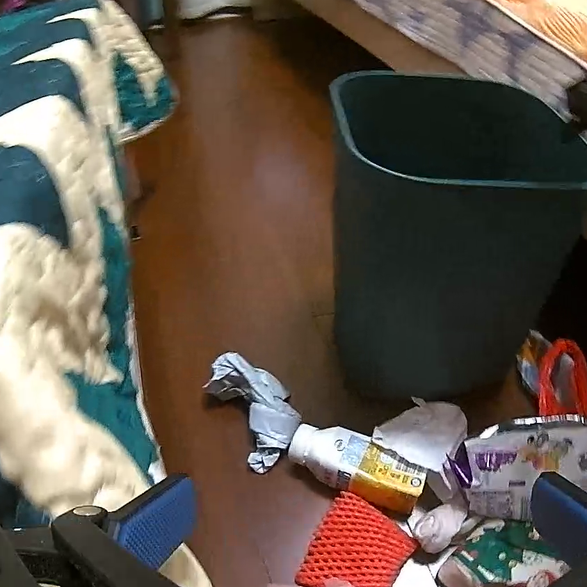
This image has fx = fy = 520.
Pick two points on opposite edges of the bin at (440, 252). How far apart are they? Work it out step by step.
Real size ≈ 21.3 cm
Edge pixels: (333, 237), (582, 232)
Size in pixels = √((582 - 333)² + (237 - 232)²) = 249 px
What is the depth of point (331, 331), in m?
0.631
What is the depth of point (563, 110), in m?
0.464
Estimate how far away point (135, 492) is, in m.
0.155
